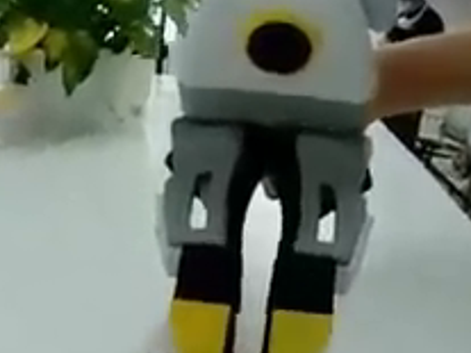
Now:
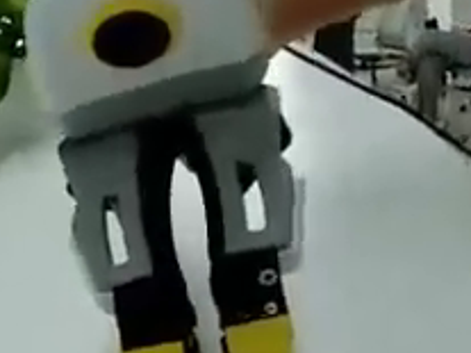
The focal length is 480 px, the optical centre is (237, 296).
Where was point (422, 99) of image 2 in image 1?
[470, 196]
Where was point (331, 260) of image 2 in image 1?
[358, 317]
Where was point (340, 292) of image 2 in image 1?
[361, 347]
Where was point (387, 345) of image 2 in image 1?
out of view
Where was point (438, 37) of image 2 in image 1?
out of view
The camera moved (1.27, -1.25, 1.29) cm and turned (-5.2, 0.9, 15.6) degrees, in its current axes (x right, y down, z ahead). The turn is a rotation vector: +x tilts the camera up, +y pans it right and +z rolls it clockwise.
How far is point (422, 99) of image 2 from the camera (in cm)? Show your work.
Match in image 1: (470, 196)
Lens distortion: too large to triangulate
Estimated depth: about 291.0 cm
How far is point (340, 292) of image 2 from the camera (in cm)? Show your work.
Match in image 1: (361, 347)
Lens distortion: small
Corrected for the turn = (361, 347) rotated by (5.2, -0.9, -15.6) degrees = (356, 270)
Parallax in y = 270 - 292 = -22 px
Pixels from centre = 270 - 296 = -26 px
Depth = (focal length * move down - pixels from centre * move ahead) / parallax = (480 * (-1.25) - (-26) * 1.29) / (-22) = (-600 - (-33.54)) / (-22) = -566.46 / (-22) = 25.7 cm
